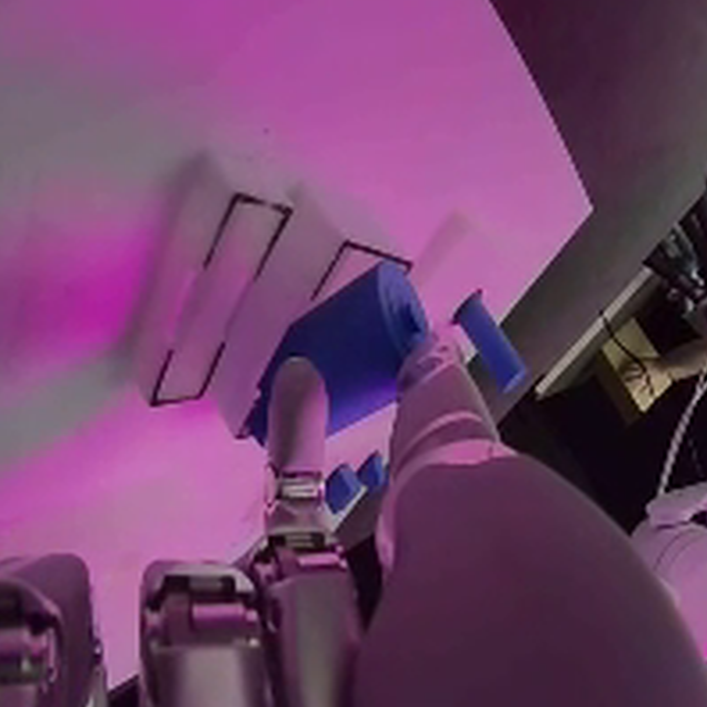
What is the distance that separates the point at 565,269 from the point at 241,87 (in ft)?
1.087

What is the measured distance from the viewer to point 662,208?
458 mm

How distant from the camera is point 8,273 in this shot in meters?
0.087

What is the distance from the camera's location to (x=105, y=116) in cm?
8.4

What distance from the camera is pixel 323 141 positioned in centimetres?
12.6

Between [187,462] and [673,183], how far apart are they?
18.95 inches

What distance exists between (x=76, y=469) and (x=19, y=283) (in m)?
0.064

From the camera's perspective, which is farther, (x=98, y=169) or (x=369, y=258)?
(x=369, y=258)

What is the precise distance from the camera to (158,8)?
7.8 cm

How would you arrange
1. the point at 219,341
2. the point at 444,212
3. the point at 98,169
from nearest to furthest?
1. the point at 98,169
2. the point at 219,341
3. the point at 444,212

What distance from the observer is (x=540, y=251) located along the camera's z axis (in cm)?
29.3

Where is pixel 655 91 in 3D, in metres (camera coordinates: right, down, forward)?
(0.172, -0.135, 0.246)

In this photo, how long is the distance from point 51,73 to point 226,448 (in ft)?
0.472

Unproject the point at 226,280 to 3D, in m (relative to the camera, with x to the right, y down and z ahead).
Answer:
(-0.031, -0.015, 0.119)

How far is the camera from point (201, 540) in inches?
9.28

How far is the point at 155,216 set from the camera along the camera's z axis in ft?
0.349

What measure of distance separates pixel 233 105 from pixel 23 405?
0.077 m

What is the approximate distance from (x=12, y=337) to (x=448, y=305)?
0.185 metres

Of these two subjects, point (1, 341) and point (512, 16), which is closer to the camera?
point (1, 341)

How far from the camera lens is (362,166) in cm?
14.3

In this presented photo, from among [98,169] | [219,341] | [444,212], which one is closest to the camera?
[98,169]

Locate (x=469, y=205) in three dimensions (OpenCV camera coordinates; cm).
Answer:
(4.7, -5.0, 19.7)

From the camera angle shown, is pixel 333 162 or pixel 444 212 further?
pixel 444 212
